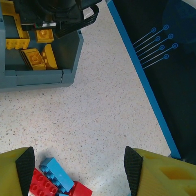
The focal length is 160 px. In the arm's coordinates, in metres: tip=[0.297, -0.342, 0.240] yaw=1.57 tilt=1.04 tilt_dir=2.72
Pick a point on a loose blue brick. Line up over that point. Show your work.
Loose blue brick: pixel (55, 173)
Spot straight below the gripper: (3, 164)
Error right in the picture ≈ 0.081 m
Error up in the picture ≈ -0.013 m
Picture right, in the arm's axes = (cos(yaw), sin(yaw)) = (cos(1.57), sin(1.57)) = (0.001, 1.000)
Picture up, in the arm's axes = (-sin(yaw), cos(yaw)) = (-1.000, 0.001)
Move = error right × picture right + error up × picture up = 0.081 × (0.001, 1.000) + (-0.013) × (-1.000, 0.001) = (0.013, 0.081) m
Goal = tip + move = (0.297, -0.342) + (0.013, 0.081) = (0.310, -0.261) m
Distance to move = √(0.013² + 0.081²) = 0.082 m
Lined up to begin with (within 0.02 m)? 0.082 ≥ 0.02, so no
